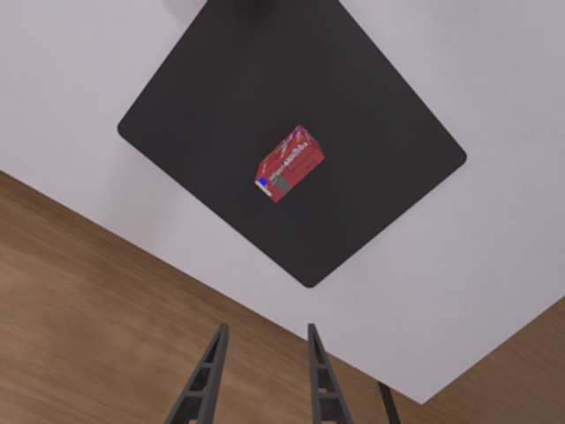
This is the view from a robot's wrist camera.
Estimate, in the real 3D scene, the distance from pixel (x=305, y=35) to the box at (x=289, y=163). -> Straight-line distance, pixel (x=305, y=35) to the box at (x=289, y=163): 15 centimeters.
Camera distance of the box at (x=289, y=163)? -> The box at (x=289, y=163) is at a depth of 34 centimeters.
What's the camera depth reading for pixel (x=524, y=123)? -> From the look of it, pixel (x=524, y=123) is 40 centimeters from the camera.
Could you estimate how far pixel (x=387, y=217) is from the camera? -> The camera sees pixel (x=387, y=217) at a depth of 45 centimeters.
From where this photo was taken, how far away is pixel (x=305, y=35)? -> The photo places pixel (x=305, y=35) at a depth of 37 centimeters.
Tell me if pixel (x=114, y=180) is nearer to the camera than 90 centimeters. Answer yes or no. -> yes
